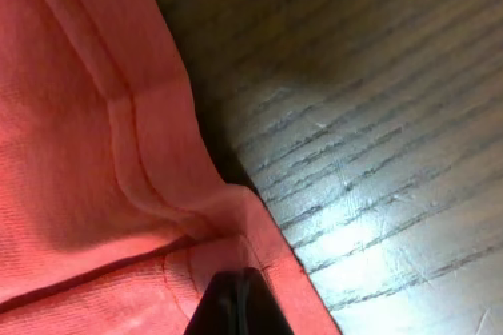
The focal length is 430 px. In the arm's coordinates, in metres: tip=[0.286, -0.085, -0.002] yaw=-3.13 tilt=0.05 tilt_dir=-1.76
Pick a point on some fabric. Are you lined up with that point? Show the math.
Fabric: pixel (31, 222)
Spot straight below the gripper: (232, 270)
Offset right in the image ≈ -0.046 m
Offset up in the image ≈ 0.016 m
Image right, in the arm's axes = (cos(yaw), sin(yaw)) = (cos(-3.13), sin(-3.13)) = (-1.000, -0.012)
Image up, in the arm's axes = (-sin(yaw), cos(yaw)) = (0.012, -1.000)
Move = offset right · image right + offset up · image up = -0.046 · (-1.000, -0.012) + 0.016 · (0.012, -1.000) = (0.046, -0.015) m
Target = tip + move = (0.286, -0.085) + (0.046, -0.015) = (0.332, -0.100) m
Distance to move = √(0.046² + (-0.015)²) = 0.048 m
Lined up (within 0.02 m)? 0.048 ≥ 0.02, so no
